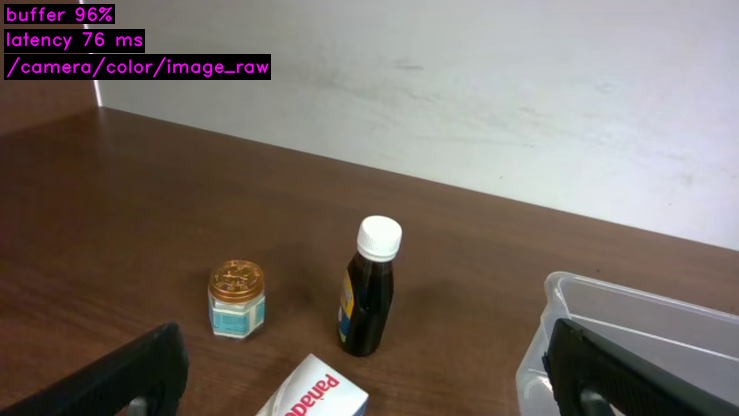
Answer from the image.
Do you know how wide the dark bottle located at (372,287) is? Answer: Around 1.4 inches.
